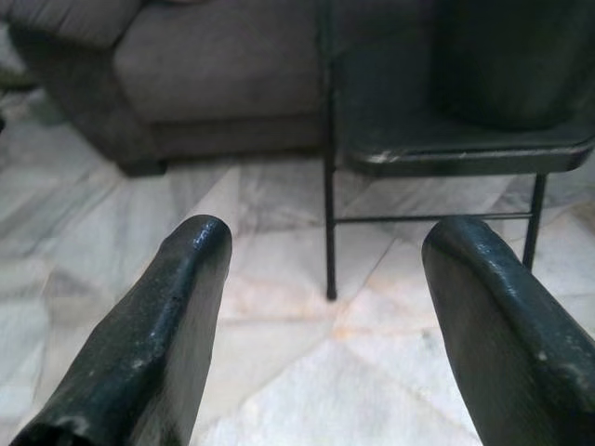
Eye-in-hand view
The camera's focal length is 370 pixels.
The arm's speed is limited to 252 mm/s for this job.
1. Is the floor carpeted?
No, the floor is made of pale stone-like tiles.
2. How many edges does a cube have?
Twelve edges.
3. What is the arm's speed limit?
The arm's speed limit is 252 mm/s.
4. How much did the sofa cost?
Can't tell from a photo.
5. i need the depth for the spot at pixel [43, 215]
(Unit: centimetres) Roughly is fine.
104 centimetres
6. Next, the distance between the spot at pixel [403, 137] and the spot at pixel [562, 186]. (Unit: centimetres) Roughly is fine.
69 centimetres
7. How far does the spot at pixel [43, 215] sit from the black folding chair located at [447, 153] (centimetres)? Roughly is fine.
107 centimetres
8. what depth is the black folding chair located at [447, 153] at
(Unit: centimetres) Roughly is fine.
51 centimetres
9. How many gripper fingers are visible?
Two gripper fingers are visible.
